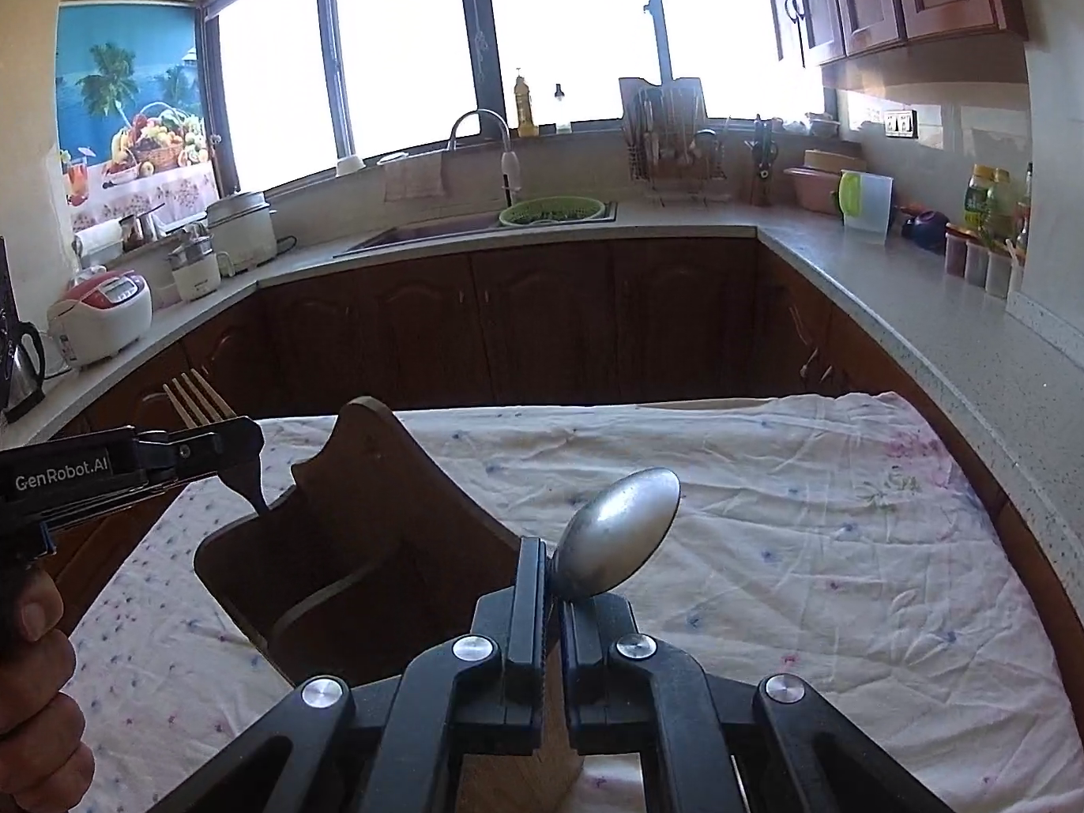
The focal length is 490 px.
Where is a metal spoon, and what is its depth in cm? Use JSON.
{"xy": [618, 532], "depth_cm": 9.8}
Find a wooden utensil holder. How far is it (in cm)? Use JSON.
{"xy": [377, 517], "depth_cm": 16.1}
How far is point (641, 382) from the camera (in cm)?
126.3
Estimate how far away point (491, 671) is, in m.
0.077
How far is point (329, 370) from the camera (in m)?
1.390
